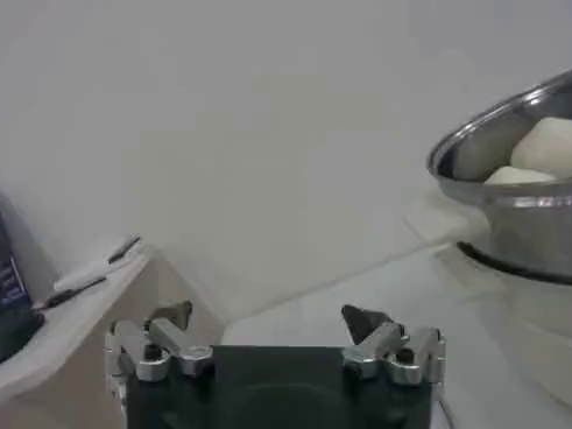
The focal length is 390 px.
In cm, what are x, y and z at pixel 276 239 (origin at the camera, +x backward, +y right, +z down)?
(-70.7, -1.9, 4.6)

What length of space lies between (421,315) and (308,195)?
0.263m

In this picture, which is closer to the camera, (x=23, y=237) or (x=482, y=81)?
(x=482, y=81)

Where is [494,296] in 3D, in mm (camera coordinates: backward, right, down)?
(-327, 167, 66)

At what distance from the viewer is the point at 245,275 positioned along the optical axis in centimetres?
73.4

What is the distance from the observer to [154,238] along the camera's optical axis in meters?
0.722

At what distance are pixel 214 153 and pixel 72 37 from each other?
1.025 feet

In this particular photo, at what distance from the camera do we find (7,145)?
68.6cm

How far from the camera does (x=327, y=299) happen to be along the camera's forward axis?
680 millimetres

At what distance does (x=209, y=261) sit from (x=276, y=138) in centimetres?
26.8

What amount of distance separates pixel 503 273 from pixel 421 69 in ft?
1.315

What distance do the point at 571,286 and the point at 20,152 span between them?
829 millimetres

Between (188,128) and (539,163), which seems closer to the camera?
(539,163)

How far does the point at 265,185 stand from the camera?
0.677 meters

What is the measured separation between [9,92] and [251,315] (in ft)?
2.024

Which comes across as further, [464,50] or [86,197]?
[86,197]

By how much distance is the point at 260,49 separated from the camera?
609 millimetres

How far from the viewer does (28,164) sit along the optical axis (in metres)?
0.694

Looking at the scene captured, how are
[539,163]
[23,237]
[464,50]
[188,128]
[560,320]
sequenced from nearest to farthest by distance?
1. [560,320]
2. [539,163]
3. [464,50]
4. [188,128]
5. [23,237]

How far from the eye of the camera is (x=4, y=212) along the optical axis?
2.378 ft

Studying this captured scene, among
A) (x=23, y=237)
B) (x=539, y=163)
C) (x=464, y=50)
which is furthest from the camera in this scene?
(x=23, y=237)

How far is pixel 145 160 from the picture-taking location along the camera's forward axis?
0.677 metres

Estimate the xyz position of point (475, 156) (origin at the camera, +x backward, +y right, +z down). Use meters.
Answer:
(-0.429, 0.201, -0.061)
